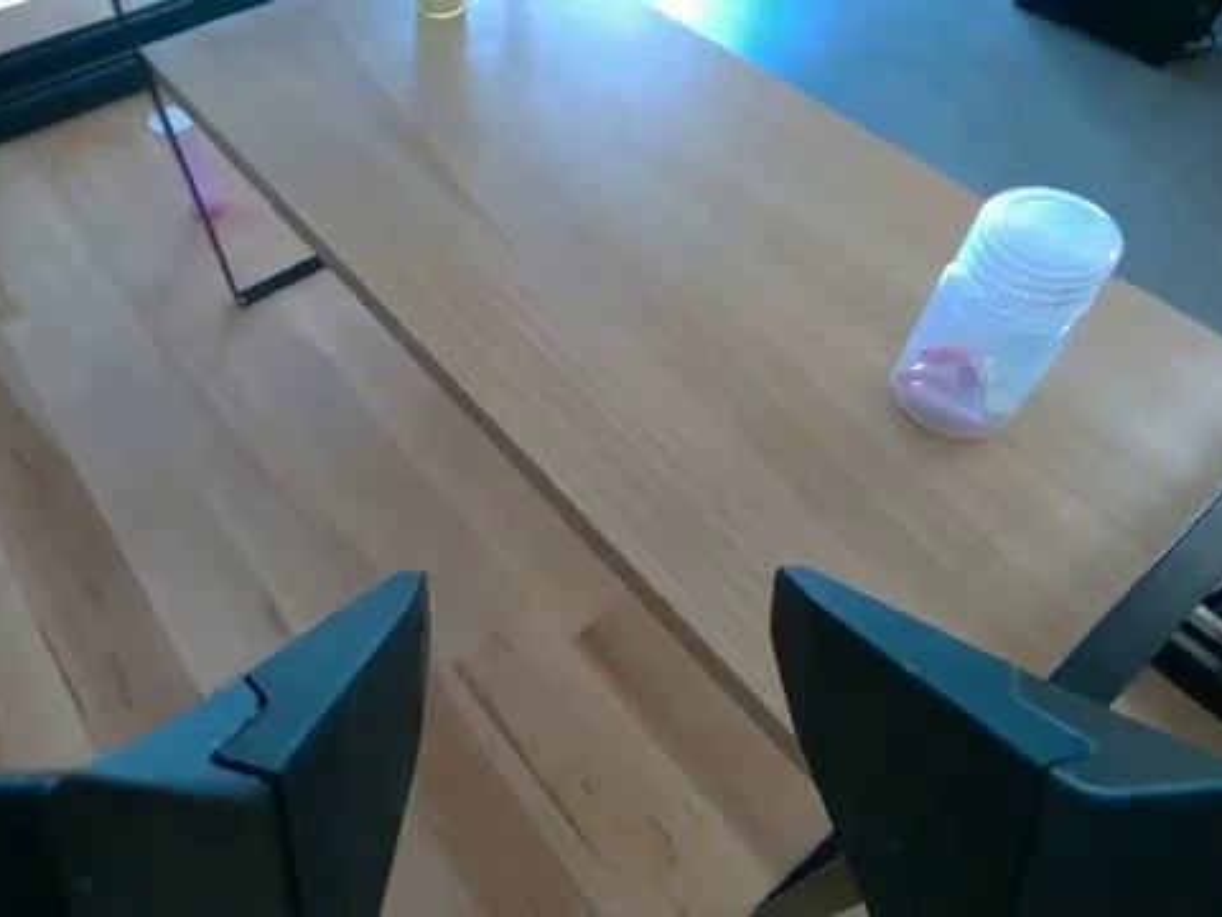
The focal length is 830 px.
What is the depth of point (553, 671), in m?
0.342
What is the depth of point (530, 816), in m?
0.310
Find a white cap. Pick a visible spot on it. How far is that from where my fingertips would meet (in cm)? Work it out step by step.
Where the fingertips would meet: at (618, 601), depth ~ 10.9 cm
White cap: at (1042, 250), depth ~ 19.3 cm
Forward = object depth - fingertip depth = 19.3 - 10.9 = 8.4 cm
Right of the fingertips ~ 10.8 cm
Down from the fingertips ~ -6.8 cm
Straight-line distance = sqrt(forward**2 + right**2 + down**2) = sqrt(8.4**2 + 10.8**2 + (-6.8)**2) = 15.3 cm
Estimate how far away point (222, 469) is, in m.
0.400
